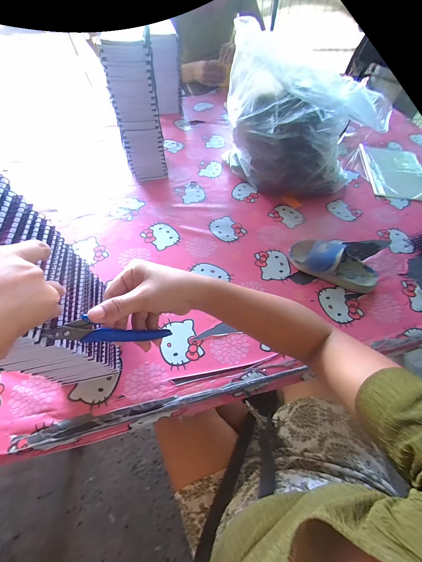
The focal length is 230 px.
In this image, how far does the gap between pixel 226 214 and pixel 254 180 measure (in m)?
0.124

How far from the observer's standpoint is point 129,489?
0.970 m

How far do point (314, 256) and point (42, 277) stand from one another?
0.449m

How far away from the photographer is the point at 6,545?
88.4 cm

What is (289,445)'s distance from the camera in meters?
0.459

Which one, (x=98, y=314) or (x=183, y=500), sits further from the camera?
(x=183, y=500)

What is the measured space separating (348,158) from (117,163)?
0.755m

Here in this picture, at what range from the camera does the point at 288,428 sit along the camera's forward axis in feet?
1.588

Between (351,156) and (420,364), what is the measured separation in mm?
1175

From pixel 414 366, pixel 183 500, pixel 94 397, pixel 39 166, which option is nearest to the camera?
pixel 94 397

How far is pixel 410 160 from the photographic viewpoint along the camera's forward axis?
31.65 inches

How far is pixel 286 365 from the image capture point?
1.293 ft

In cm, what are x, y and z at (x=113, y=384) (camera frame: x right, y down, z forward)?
(-15.7, 16.6, 37.3)

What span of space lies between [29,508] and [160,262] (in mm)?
1215

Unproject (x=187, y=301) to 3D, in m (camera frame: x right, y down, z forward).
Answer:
(-0.027, 0.024, 0.267)

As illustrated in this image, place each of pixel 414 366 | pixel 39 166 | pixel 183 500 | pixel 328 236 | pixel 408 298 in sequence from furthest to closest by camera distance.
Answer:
pixel 414 366, pixel 39 166, pixel 328 236, pixel 408 298, pixel 183 500

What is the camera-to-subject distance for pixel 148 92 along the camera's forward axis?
0.496 metres

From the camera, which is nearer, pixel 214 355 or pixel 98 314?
pixel 98 314

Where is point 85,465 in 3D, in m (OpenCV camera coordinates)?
(-0.529, 0.781, 0.983)

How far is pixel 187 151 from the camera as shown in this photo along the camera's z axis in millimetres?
742

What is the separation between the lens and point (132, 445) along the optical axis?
3.382ft

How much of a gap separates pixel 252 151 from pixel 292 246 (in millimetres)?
255

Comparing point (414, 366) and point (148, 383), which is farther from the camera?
point (414, 366)
